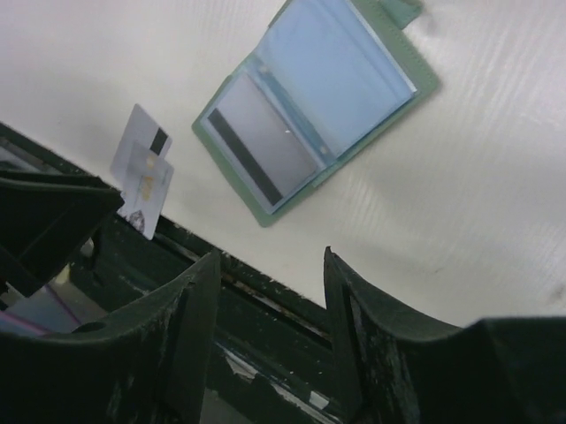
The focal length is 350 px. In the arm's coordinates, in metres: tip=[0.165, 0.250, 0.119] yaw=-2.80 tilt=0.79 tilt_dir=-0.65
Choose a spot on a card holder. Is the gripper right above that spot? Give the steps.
Card holder: at (332, 72)
Spot straight below the gripper: (350, 211)
Error right in the picture ≈ -0.010 m
Error up in the picture ≈ 0.088 m
Picture right, in the arm's axes = (cos(yaw), sin(yaw)) = (cos(-2.80), sin(-2.80)) = (-0.942, -0.335)
Picture up, in the arm's axes = (-sin(yaw), cos(yaw)) = (0.335, -0.942)
Move = error right × picture right + error up × picture up = -0.010 × (-0.942, -0.335) + 0.088 × (0.335, -0.942) = (0.039, -0.080) m
Target = tip + move = (0.165, 0.250) + (0.039, -0.080) = (0.204, 0.170) m
Length of the move = √(0.039² + (-0.080)²) = 0.089 m
Lined up (within 0.02 m)? 0.089 ≥ 0.02, so no
